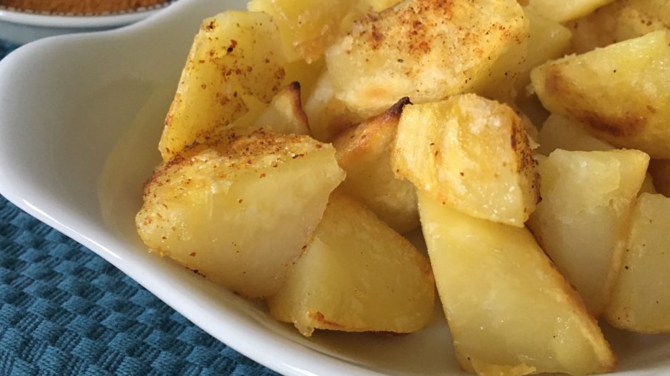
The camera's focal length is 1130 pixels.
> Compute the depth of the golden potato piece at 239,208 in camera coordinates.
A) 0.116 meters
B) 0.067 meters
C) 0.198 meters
C
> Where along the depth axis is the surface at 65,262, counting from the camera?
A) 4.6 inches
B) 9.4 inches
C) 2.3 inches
B
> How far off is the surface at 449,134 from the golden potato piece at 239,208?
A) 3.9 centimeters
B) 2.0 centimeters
A
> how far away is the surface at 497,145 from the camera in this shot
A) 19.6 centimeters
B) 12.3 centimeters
A
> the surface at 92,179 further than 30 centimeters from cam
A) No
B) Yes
A
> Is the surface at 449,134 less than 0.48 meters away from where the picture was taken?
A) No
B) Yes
B
